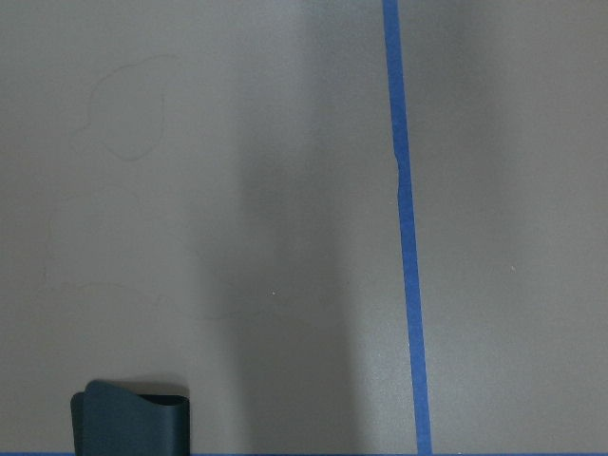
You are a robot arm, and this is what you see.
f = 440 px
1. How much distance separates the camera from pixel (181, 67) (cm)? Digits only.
31.9
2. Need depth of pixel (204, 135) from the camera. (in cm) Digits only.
32.0
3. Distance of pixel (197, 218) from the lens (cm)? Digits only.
32.6
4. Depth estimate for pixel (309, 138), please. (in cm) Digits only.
30.8
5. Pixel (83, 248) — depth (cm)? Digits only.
34.3
